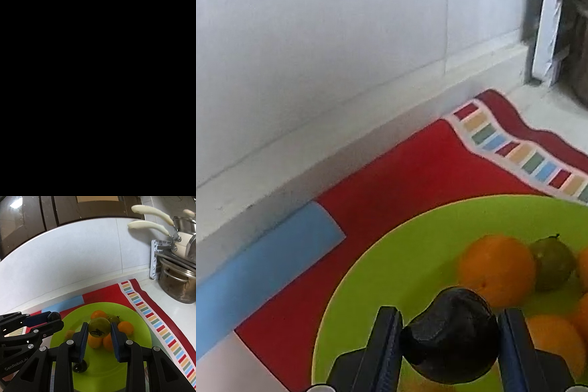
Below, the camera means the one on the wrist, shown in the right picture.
the dark purple-black fruit at (453, 344) aperture needed = 2.7 cm
viewer distance to the colourful patchwork mat at (428, 169) = 29.3 cm
measured distance the colourful patchwork mat at (428, 169) to the small green fruit at (553, 254) = 11.6 cm
